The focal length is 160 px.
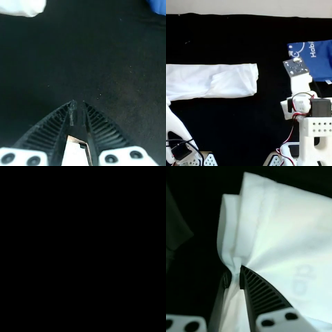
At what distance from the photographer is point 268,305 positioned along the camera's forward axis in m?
0.094

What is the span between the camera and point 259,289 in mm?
109

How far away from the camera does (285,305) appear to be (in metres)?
0.093

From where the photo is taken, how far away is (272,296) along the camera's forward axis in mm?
101

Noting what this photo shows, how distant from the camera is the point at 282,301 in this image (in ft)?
0.313

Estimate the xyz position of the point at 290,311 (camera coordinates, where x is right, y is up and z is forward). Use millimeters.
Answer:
(22, -33, 83)

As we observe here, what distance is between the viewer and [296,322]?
7.5 cm

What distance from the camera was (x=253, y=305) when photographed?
0.311ft

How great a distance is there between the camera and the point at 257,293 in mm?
105

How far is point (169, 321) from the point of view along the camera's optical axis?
74 mm
